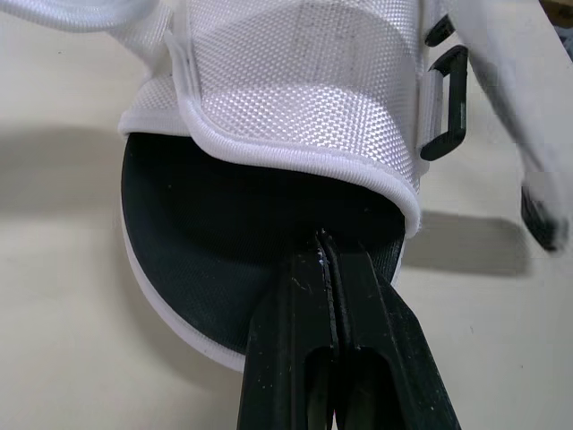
(1) Need to know if point (398, 161) is further from the camera than point (55, 261).
A) No
B) Yes
Solution: A)
(2) What's the camera's distance to point (214, 278)?
A) 9.6 centimeters
B) 5.2 centimeters
C) 17.7 centimeters
D) 32.6 centimeters
Solution: A)
(3) How far back from the lens is point (409, 124)?
A) 9.9 centimeters
B) 18.6 centimeters
C) 5.3 centimeters
Solution: A)
(4) How far is point (409, 124) located from point (144, 253)?
A) 4.3 centimeters
B) 8.3 centimeters
Solution: B)
